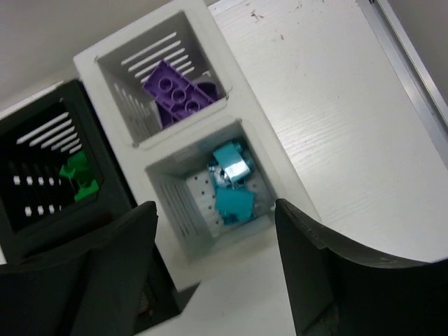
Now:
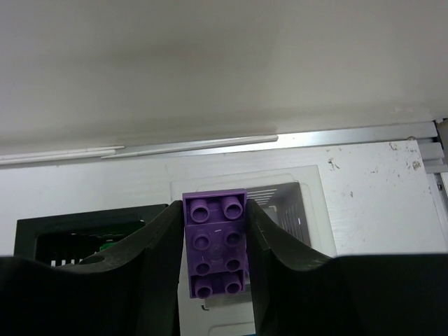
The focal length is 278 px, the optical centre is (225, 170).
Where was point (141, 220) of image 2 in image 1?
[60, 98]
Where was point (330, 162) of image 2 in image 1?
[253, 14]
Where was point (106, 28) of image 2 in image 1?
out of view
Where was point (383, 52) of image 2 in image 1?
out of view
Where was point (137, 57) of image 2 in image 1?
out of view
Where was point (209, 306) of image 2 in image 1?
[139, 141]
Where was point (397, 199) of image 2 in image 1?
[327, 25]
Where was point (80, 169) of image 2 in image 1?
hidden
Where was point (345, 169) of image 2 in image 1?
[269, 15]
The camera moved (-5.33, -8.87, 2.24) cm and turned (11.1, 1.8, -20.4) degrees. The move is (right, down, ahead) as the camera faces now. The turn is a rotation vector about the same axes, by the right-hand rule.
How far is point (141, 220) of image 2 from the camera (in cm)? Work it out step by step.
Same point in image 1: (60, 98)
Lens distortion: small
With the camera's turn undone = (60, 98) rotated by (-11.1, -1.8, 20.4) degrees = (82, 99)
Parallax in y = 99 − 220 = -121 px
Pixels from centre = 99 − 170 = -71 px
Depth = (focal length × move down − pixels from centre × move ahead) / parallax = (278 × (-8.87) − (-71) × 2.24) / (-121) = (-2465.86 − (-159.04)) / (-121) = -2306.82 / (-121) = 19.1 cm
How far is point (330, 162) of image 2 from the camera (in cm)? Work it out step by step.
Same point in image 1: (253, 14)
Lens distortion: small
With the camera's turn undone = (253, 14) rotated by (-11.1, -1.8, 20.4) degrees = (282, 94)
Parallax in y = 94 − 162 = -68 px
Pixels from centre = 94 − 170 = -76 px
Depth = (focal length × move down − pixels from centre × move ahead) / parallax = (278 × (-8.87) − (-76) × 2.24) / (-68) = (-2465.86 − (-170.24)) / (-68) = -2295.62 / (-68) = 33.8 cm
